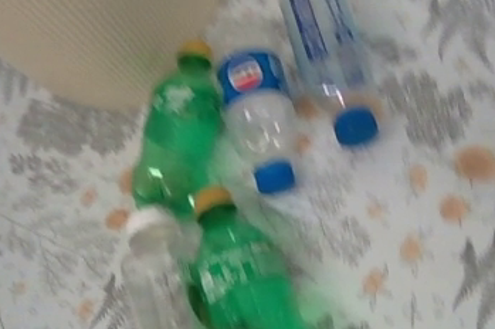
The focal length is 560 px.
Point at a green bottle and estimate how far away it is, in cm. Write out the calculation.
Location: (182, 129)
Endpoints: (147, 118), (218, 135)
Apparent size = sqrt((218 - 147)^2 + (135 - 118)^2) = 73 px
True size ≈ 5.9 cm
Distance from the camera = focal length * true size / apparent size = 560 * 5.9 / 73 = 45.3 cm
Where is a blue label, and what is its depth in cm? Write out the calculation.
Location: (248, 71)
Endpoints: (218, 80), (281, 67)
Apparent size = sqrt((281 - 218)^2 + (80 - 67)^2) = 64 px
True size ≈ 5.2 cm
Distance from the camera = focal length * true size / apparent size = 560 * 5.2 / 64 = 45.5 cm
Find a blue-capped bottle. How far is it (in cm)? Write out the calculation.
Location: (260, 121)
Endpoints: (246, 49), (274, 191)
Apparent size = sqrt((274 - 246)^2 + (191 - 49)^2) = 145 px
True size ≈ 11.7 cm
Distance from the camera = focal length * true size / apparent size = 560 * 11.7 / 145 = 45.2 cm
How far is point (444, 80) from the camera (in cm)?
45.3
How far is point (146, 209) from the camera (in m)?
0.427
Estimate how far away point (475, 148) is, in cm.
41.8
